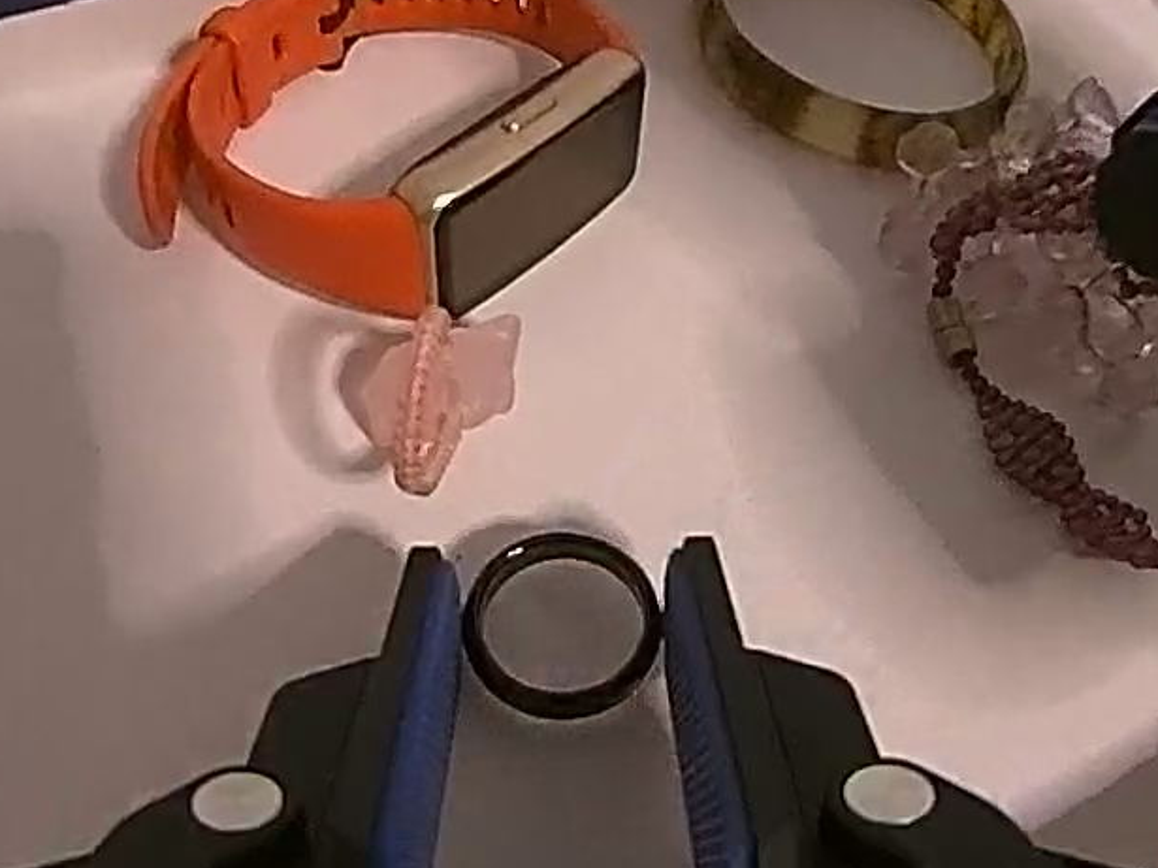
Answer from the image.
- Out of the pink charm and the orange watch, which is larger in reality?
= orange watch
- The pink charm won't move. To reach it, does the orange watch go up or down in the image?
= down
